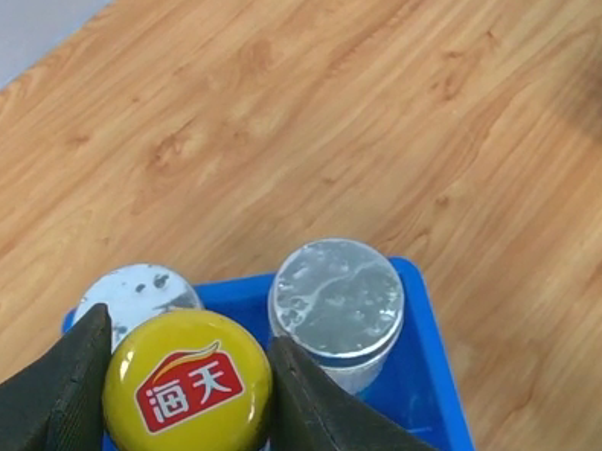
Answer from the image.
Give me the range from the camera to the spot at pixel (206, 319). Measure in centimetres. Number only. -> 11.9
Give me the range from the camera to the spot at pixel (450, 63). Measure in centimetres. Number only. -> 56.2
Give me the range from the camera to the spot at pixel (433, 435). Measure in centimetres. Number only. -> 34.4
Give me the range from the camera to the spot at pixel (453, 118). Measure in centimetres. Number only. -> 53.4
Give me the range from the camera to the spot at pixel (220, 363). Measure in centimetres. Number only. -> 11.5
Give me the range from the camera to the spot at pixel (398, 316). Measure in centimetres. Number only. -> 28.4
